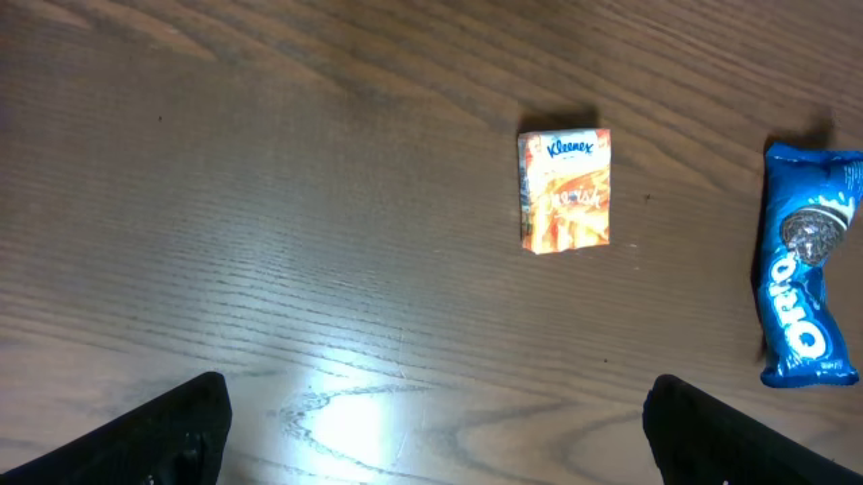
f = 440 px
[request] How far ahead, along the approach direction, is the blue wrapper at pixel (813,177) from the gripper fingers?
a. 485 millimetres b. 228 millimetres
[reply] b
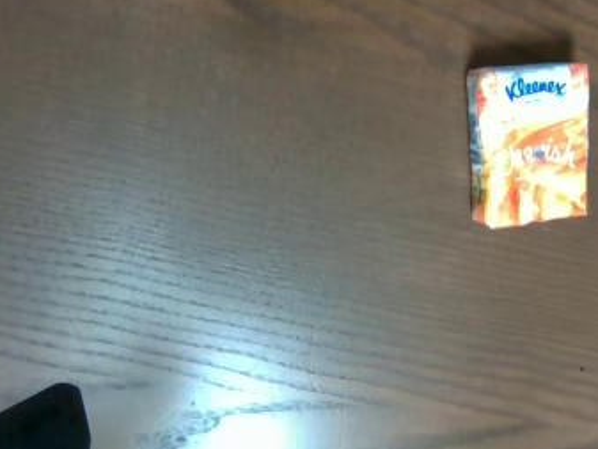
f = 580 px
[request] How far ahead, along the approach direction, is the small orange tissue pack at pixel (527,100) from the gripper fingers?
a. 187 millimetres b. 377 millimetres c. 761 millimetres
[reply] a
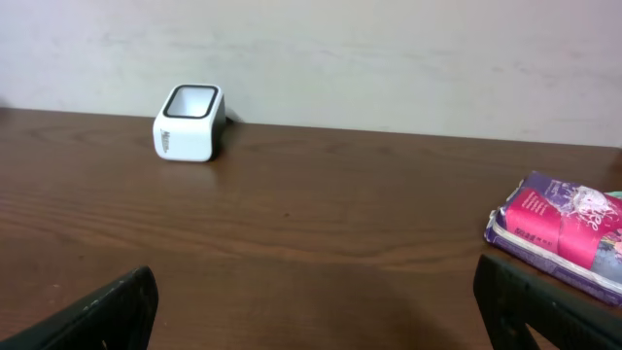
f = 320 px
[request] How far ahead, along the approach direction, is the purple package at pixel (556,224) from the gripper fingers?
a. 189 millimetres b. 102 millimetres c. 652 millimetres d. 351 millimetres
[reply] a
